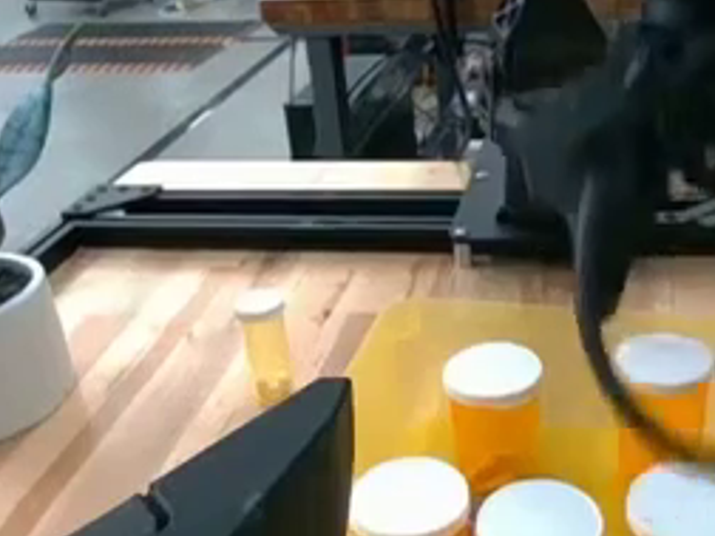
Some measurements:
### what is distance of the point at 262,239 to the camera
I need it in cm. Tell me briefly.
I'd say 73.3 centimeters.

### Can you tell how far the point at 191,77 is from the camera in cm? Tell me briefly.
About 419.5 centimeters from the camera.

### what depth is the point at 390,259 at
I need it in cm. Tell me briefly.
That's 69.3 centimeters.

### Estimate the camera's range to the point at 41,299. I need it in cm. Tell me briefly.
That's 55.2 centimeters.

### At what distance from the camera does the point at 614,86 appear in cm? Tell me briefly.
It's roughly 30.8 centimeters from the lens.

### Along the viewing direction, how far away is the point at 302,463 in cm? Tell me briefly.
Depth: 8.3 centimeters.

